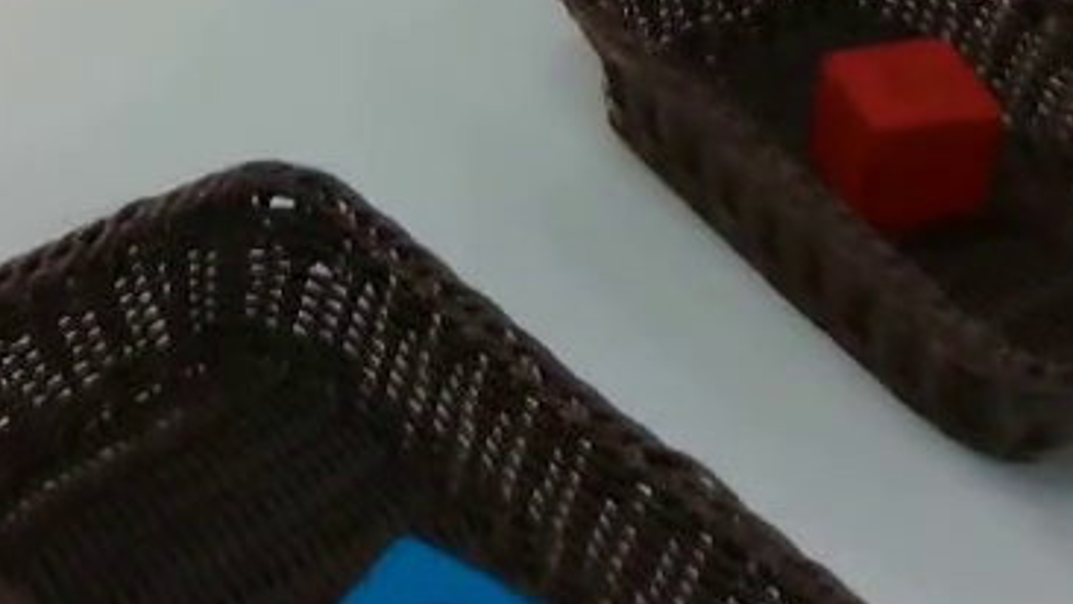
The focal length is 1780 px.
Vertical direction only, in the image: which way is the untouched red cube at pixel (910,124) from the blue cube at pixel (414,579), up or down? Up
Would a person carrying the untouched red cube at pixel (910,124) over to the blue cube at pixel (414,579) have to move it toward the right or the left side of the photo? Left
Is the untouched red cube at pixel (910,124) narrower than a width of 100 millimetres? Yes
